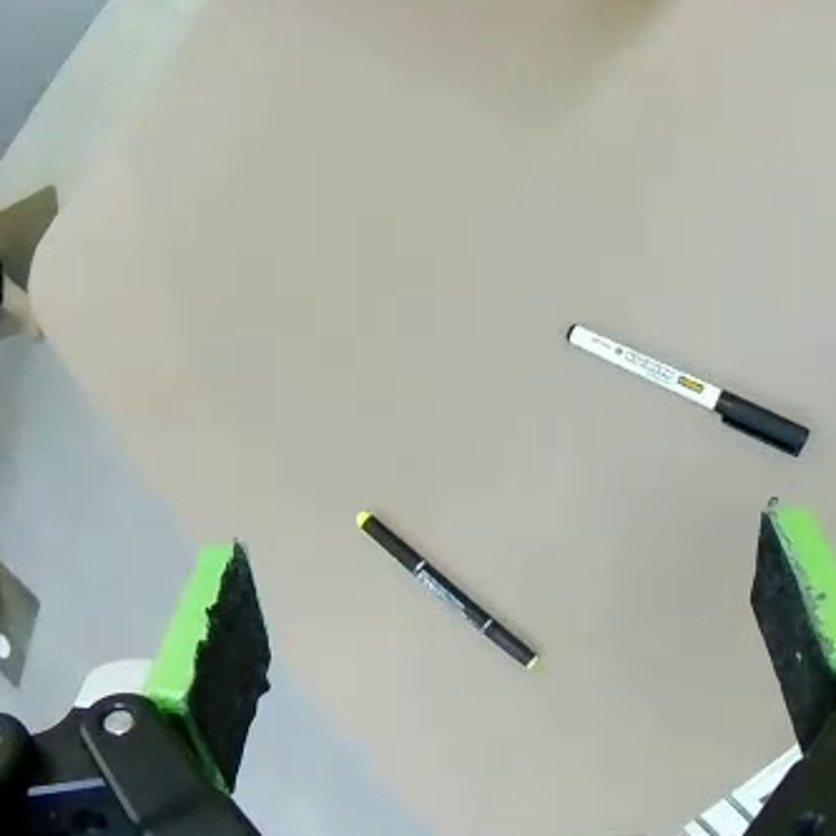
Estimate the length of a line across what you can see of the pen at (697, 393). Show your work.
True span: about 13.8 cm
Opposite edges: (568, 331), (803, 444)
Span in the image = sqrt((803 - 568)^2 + (444 - 331)^2) = 261 px
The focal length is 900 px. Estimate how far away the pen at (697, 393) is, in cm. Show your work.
Distance from the camera = focal length * true span / span in the image = 900 * 13.8 / 261 = 47.6 cm
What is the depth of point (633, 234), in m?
0.48
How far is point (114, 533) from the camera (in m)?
1.74
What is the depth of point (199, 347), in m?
0.58
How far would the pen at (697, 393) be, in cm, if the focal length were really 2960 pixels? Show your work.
Distance from the camera = focal length * true span / span in the image = 2960 * 13.8 / 261 = 156.5 cm
